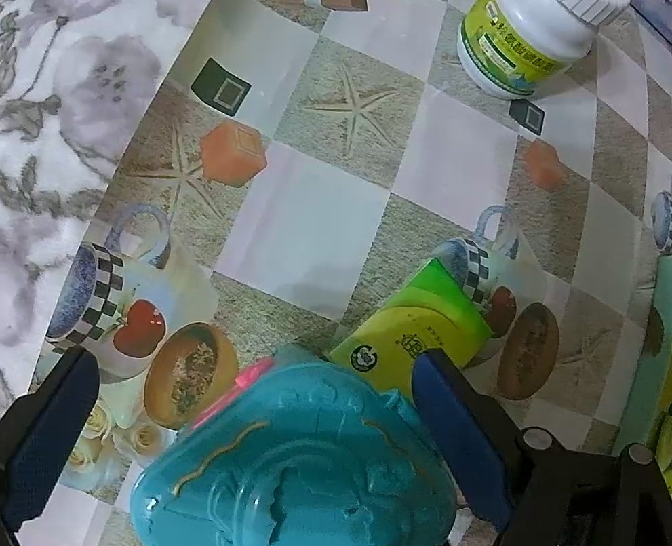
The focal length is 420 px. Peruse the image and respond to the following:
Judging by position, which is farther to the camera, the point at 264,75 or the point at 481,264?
the point at 481,264

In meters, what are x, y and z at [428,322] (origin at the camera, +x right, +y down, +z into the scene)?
(0.041, 0.022, 0.178)

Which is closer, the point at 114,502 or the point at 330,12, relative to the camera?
the point at 114,502

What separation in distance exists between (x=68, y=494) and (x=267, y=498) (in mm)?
147

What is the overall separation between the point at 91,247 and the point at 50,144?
6.9 centimetres

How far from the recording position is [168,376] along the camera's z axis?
17.6cm

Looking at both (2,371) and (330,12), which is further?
(330,12)

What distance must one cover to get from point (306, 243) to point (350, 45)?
11.1cm

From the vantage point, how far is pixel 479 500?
3.15 inches

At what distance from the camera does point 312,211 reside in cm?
19.4

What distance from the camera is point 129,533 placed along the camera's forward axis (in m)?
0.17

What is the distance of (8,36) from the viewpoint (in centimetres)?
16.3

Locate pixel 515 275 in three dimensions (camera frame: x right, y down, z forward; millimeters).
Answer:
(99, 3, 214)

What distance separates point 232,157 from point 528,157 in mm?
167

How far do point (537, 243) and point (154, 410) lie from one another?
0.22m

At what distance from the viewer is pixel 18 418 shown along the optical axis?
0.07 m

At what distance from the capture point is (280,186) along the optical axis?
0.624 ft

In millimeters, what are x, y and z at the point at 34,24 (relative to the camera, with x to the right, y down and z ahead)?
(-174, -149, 167)

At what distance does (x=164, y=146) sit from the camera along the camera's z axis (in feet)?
0.55

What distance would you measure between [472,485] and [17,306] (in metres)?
0.21

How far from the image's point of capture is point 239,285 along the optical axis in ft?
0.61
